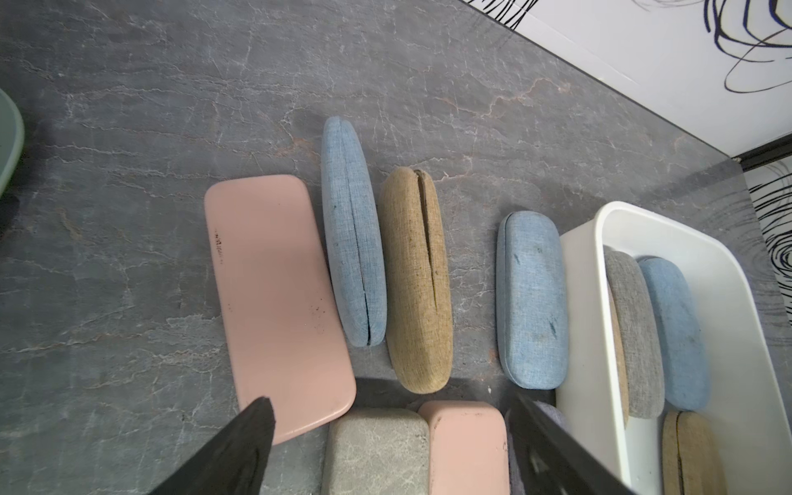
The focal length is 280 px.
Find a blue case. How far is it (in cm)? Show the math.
Location: (532, 324)
Edges: (496, 300), (566, 299)
Size in the image = √((566 − 496)² + (300 − 299)²) = 70 px
Real size ≈ 6.4 cm
Distance = focal length × real size / size in the image = 280 × 6.4 / 70 = 25.6 cm
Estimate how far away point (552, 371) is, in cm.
24.6
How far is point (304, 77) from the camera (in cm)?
26.7
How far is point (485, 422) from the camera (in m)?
0.213
